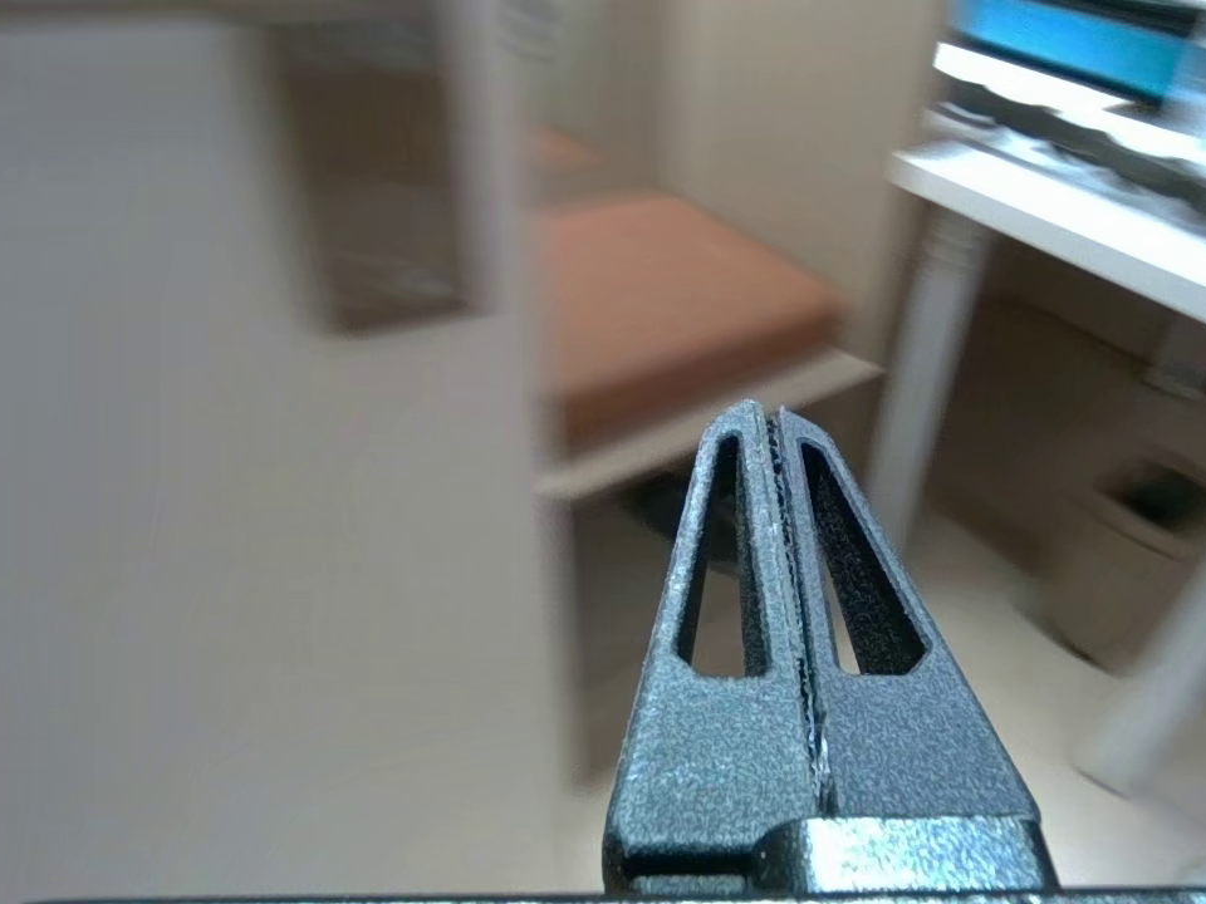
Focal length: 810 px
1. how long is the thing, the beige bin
The length of the beige bin is about 33.6 cm.
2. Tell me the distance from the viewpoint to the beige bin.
The depth of the beige bin is 113.8 cm.
